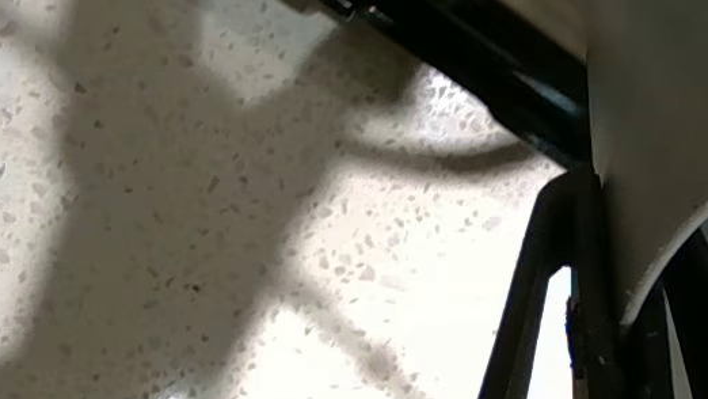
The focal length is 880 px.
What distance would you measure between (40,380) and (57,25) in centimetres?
12.0

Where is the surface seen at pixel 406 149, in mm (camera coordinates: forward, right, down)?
(286, 18, -16)

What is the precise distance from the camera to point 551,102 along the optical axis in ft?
0.692

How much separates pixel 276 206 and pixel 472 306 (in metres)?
0.074

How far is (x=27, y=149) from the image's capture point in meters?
0.291

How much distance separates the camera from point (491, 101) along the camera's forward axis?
0.218 m

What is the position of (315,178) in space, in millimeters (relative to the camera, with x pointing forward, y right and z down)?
(291, -11, -6)

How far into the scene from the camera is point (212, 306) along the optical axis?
0.307 m

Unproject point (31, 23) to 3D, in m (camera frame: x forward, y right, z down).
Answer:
(0.278, -0.089, -0.050)

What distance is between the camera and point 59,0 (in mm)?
275

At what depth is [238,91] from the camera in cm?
28.2

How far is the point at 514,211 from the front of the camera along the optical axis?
29.1 cm

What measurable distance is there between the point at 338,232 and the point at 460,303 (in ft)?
0.159

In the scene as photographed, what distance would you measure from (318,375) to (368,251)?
0.165ft

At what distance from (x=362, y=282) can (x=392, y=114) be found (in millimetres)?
59

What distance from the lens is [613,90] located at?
0.138m

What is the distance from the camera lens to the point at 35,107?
11.29 inches
